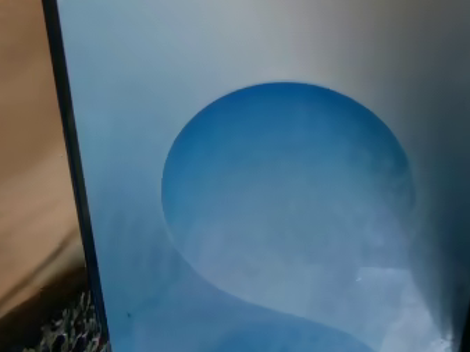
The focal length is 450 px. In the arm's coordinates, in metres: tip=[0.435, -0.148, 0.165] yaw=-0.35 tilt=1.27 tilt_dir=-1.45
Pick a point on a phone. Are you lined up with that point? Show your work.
Phone: pixel (299, 32)
Where the gripper would land if it went straight down: (283, 299)
Error right in the image ≈ 0.041 m
Error up in the image ≈ 0.032 m
Image right, in the arm's axes = (cos(yaw), sin(yaw)) = (cos(-0.35), sin(-0.35)) = (0.939, -0.343)
Image up, in the arm's axes = (-sin(yaw), cos(yaw)) = (0.343, 0.939)
Move = error right × image right + error up × image up = 0.041 × (0.939, -0.343) + 0.032 × (0.343, 0.939) = (0.049, 0.016) m
Goal = tip + move = (0.435, -0.148) + (0.049, 0.016) = (0.484, -0.132) m
Length of the move = √(0.049² + 0.016²) = 0.052 m
Lined up (within 0.02 m)? 0.052 ≥ 0.02, so no
